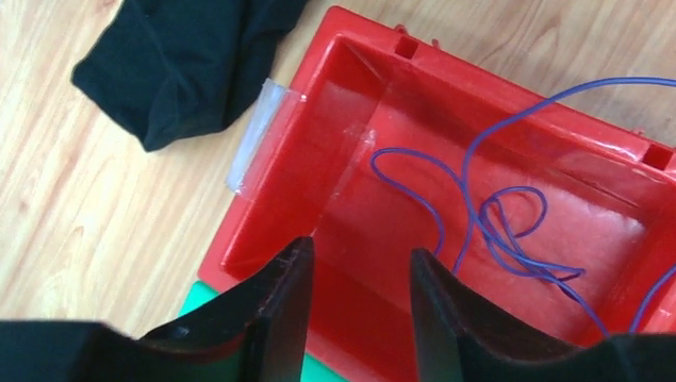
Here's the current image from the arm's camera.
distance from camera to point (350, 303): 0.212 meters
3D distance between point (380, 360) and point (508, 173): 0.109 meters
camera range to point (124, 28): 0.288 meters
farther target (point (380, 360), point (400, 287)): Point (400, 287)
sensor-to-point (204, 95) distance: 0.222 meters
extra depth of point (508, 173) over point (546, 111): 0.073 meters
